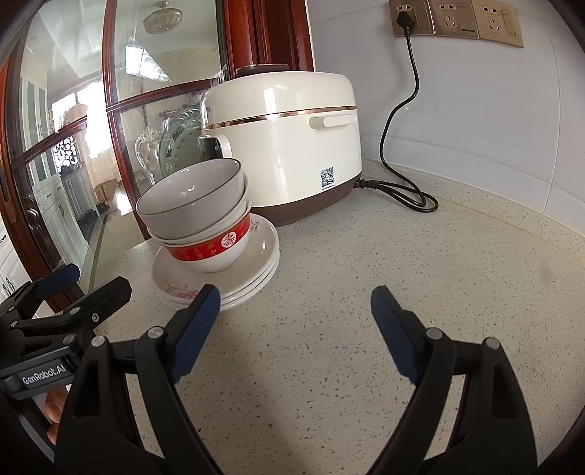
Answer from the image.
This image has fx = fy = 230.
Tell me the distance from the viewpoint to point x=271, y=282. (in cm) Roughly is fine. Just the number.
23
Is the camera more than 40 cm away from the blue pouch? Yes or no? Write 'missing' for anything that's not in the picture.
missing
From the camera's point of view, is point x=382, y=401 or point x=215, y=126 farther away?
point x=215, y=126
Point to the red-banded bowl, then give the depth in cm. Write 'missing' for anything that's not in the picture.
x=216, y=242, 18 cm
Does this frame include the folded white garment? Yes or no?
no
Give the pixel coordinates of the white rice cooker. Write 'missing' for anything that's not in the picture.
x=285, y=145
